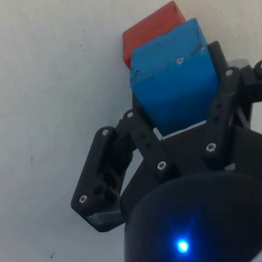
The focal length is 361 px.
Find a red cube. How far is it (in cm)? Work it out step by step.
Location: (151, 29)
Edge pixels: (122, 54), (177, 7)
Span in pixels = sqrt((177 - 122)^2 + (54 - 7)^2) = 72 px
Real span: about 5.4 cm
Distance = focal length * real span / span in pixels = 361 * 5.4 / 72 = 27.1 cm
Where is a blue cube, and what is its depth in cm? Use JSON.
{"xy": [175, 77], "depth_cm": 19.9}
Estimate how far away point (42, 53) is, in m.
0.31
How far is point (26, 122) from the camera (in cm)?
35.6
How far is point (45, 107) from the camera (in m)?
0.34
